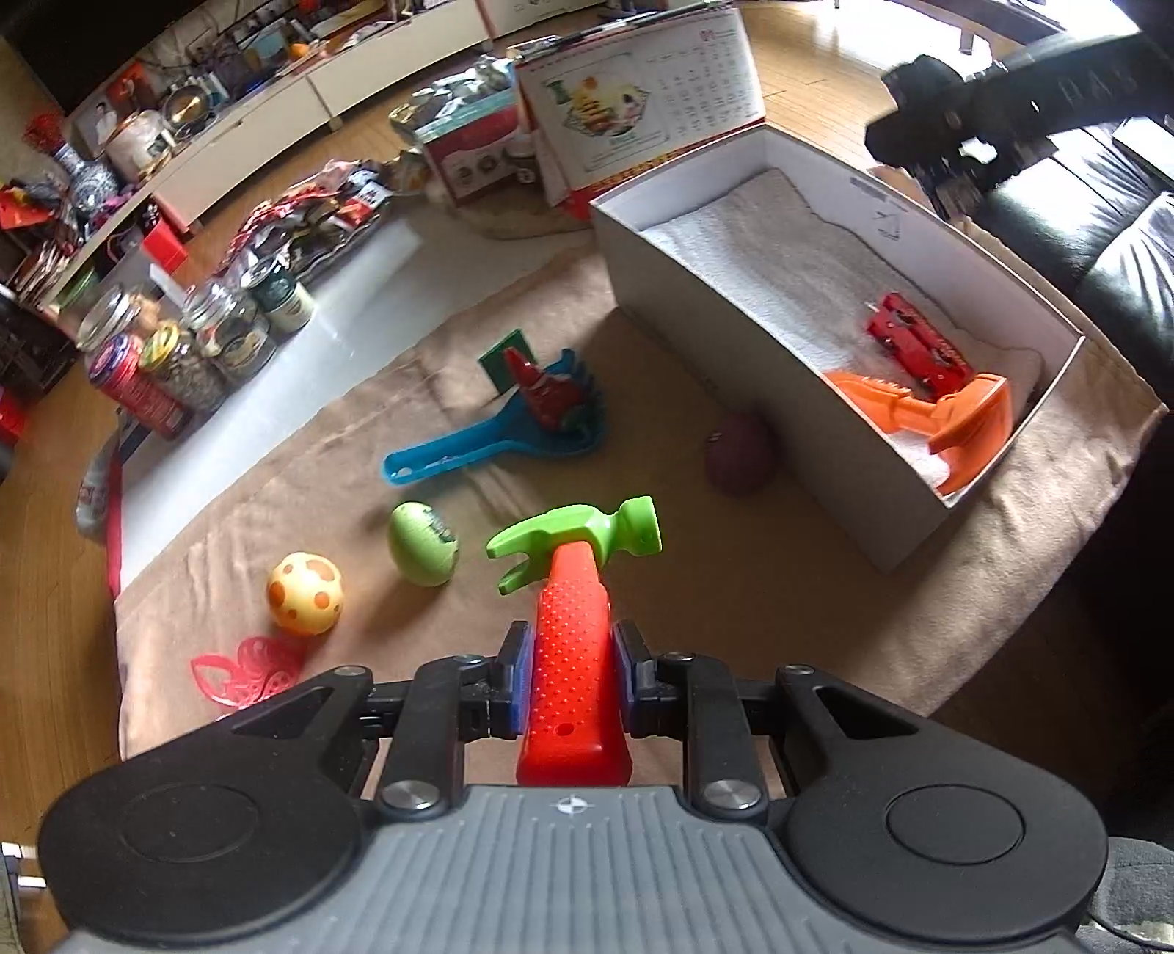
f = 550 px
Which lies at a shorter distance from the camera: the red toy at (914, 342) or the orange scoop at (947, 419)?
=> the orange scoop
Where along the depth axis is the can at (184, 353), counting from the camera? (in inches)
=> 19.7 inches
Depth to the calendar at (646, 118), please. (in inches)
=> 15.9 inches
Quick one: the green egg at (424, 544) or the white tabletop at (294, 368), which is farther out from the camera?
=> the white tabletop
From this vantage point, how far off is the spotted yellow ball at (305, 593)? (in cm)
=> 36.2 centimetres
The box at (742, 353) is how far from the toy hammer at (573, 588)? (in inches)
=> 8.9 inches
